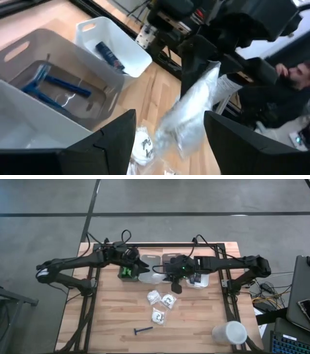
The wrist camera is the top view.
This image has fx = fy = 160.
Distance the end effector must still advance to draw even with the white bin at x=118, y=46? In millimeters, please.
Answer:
426
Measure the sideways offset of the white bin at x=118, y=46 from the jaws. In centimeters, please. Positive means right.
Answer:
-13.3
